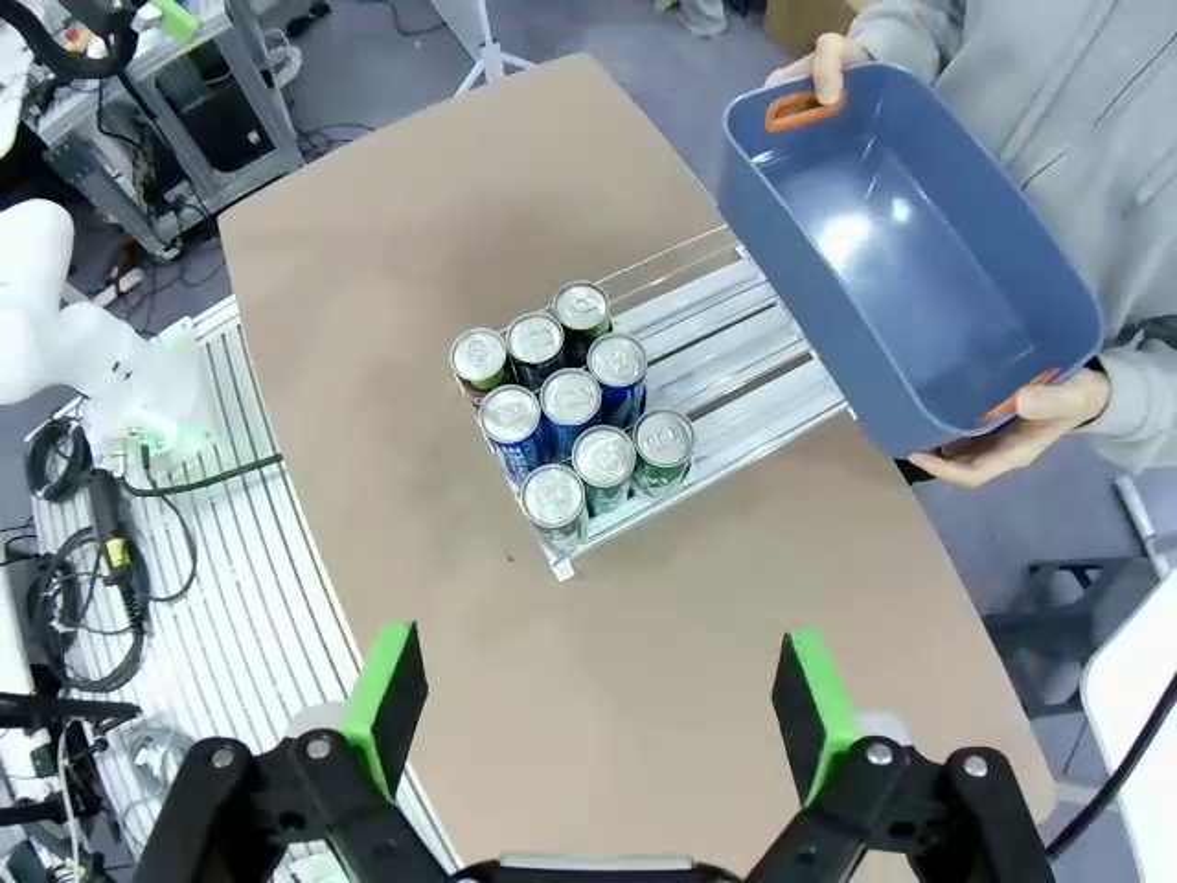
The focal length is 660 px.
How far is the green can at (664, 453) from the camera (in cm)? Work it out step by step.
Physical size: about 4.5 cm
Opposite edges: (637, 453), (692, 453)
Size in pixels = 692 - 637 = 55 px
Depth = focal length * physical size / size in pixels = 660 * 4.5 / 55 = 54.0 cm
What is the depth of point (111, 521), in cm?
77.6
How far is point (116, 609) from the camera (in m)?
0.772
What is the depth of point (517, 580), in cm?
65.2
